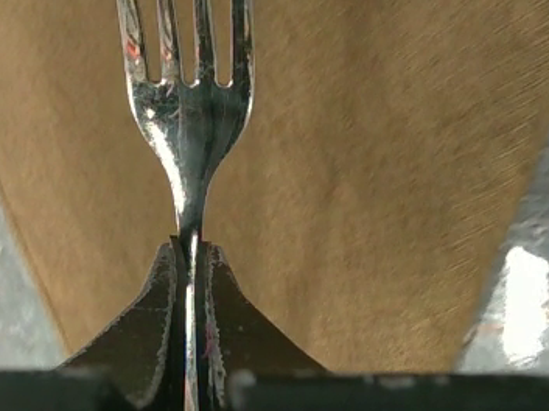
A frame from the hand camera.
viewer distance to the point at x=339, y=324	19 cm
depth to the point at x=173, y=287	11 cm
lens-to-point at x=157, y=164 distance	22 cm
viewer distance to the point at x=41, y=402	3 cm
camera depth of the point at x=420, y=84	15 cm
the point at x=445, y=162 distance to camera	16 cm
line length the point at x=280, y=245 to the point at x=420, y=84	7 cm
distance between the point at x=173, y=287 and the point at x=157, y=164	12 cm
